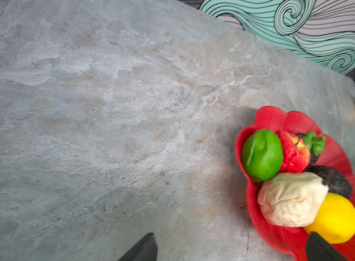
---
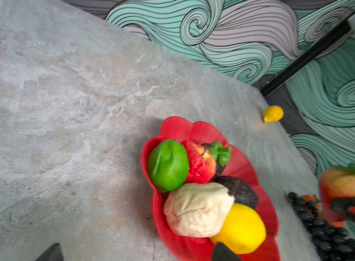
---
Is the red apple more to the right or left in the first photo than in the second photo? Right.
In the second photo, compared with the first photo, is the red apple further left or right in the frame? Left.
